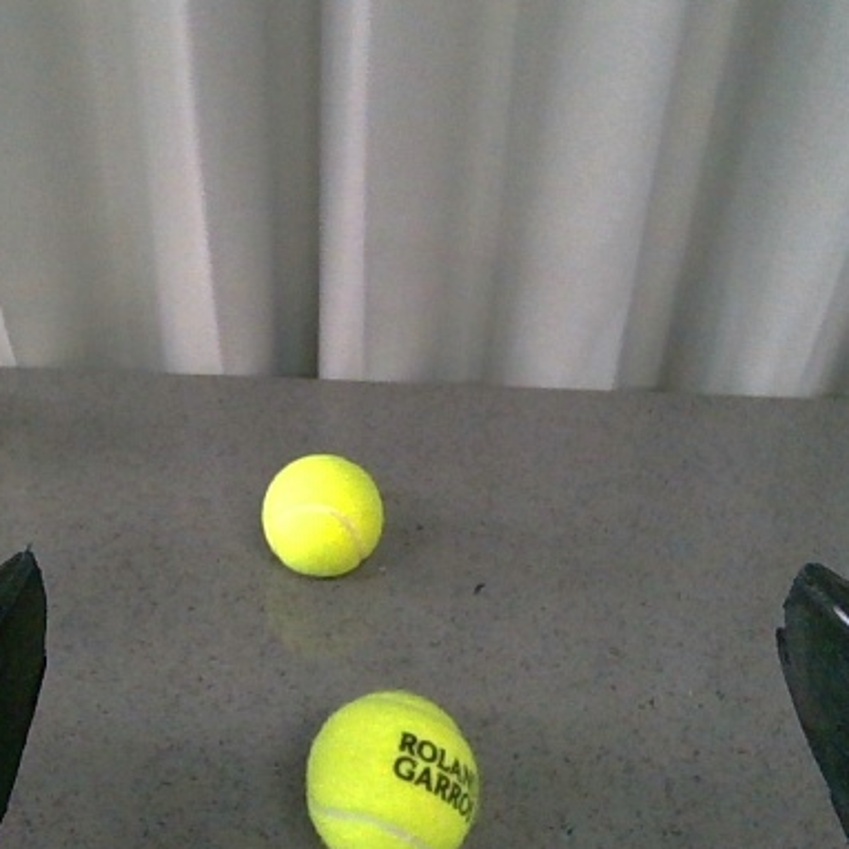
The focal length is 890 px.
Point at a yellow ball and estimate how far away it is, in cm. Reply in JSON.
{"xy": [393, 772], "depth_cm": 31.6}
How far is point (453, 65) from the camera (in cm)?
58.8
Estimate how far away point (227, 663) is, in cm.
44.2
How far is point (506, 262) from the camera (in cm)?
67.4
